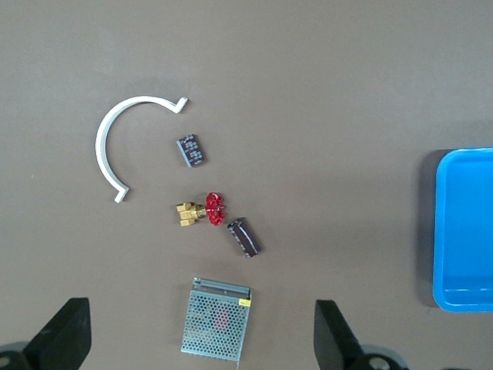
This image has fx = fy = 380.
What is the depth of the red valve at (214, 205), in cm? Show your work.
Actual size ≈ 5.0 cm
Edges: (213, 192), (216, 224)
Size in the image = √((216 − 213)² + (224 − 192)²) = 32 px
Depth = focal length × actual size / size in the image = 380 × 5.0 / 32 = 59.4 cm
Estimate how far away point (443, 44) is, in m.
0.590
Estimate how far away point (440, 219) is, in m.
0.587
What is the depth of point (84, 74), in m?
0.611
